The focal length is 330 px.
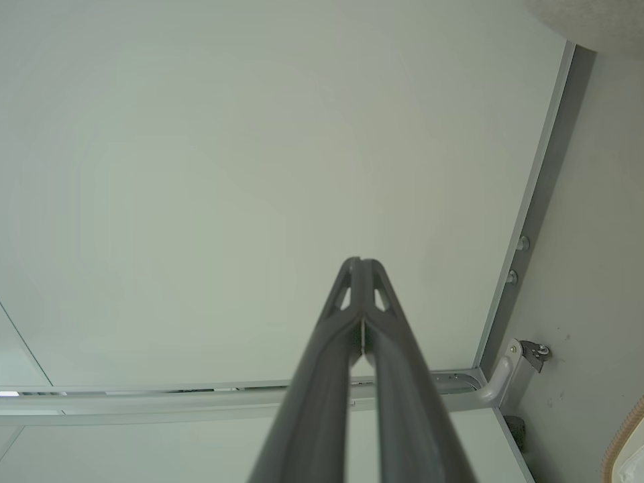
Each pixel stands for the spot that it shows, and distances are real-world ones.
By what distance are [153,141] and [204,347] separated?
50.3cm

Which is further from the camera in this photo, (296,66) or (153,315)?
(153,315)

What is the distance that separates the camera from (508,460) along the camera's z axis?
26.14 inches

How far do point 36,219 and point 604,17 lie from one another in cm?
88.2

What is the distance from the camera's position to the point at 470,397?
0.770 metres

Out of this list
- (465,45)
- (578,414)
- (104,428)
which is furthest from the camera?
(104,428)

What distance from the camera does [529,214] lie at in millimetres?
745

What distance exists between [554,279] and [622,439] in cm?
38.5

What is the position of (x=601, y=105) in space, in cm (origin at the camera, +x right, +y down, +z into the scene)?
(48.9, -23.9, 52.5)

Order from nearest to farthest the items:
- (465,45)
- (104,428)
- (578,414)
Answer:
(465,45) → (578,414) → (104,428)

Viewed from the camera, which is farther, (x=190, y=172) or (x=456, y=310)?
(x=456, y=310)

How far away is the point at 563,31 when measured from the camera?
0.866 ft

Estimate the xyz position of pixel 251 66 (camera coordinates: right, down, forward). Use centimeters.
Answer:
(-11.3, -28.4, 54.1)

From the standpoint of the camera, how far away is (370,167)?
61.9 centimetres

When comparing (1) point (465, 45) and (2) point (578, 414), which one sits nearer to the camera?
(1) point (465, 45)

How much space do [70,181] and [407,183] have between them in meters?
0.624

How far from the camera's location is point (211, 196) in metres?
0.647

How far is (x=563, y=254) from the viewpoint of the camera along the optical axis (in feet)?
2.075

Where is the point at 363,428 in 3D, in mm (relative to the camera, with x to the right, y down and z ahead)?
(95, 426, 744)

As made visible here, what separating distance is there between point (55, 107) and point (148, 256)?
30.3 centimetres

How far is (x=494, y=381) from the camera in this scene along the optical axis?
73.8 cm

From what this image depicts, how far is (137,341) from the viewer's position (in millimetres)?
831

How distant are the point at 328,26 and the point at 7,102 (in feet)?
1.780
